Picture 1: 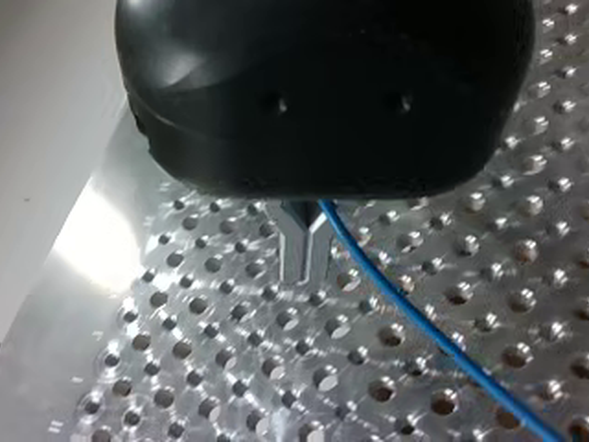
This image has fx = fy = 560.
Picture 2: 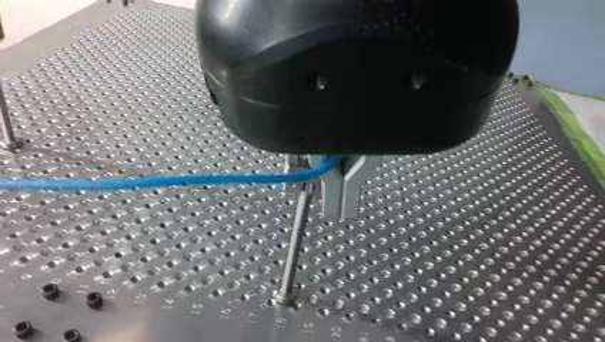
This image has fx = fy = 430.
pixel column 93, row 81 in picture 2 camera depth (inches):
21
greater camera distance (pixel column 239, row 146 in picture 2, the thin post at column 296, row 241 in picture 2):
pixel column 239, row 146 in picture 2
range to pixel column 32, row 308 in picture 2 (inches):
11
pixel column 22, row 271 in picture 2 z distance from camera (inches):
12
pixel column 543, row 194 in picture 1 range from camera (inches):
9
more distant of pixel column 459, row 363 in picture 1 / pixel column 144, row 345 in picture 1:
pixel column 144, row 345 in picture 1
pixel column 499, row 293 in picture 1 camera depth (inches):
8
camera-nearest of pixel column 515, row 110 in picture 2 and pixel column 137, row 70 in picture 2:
pixel column 137, row 70 in picture 2
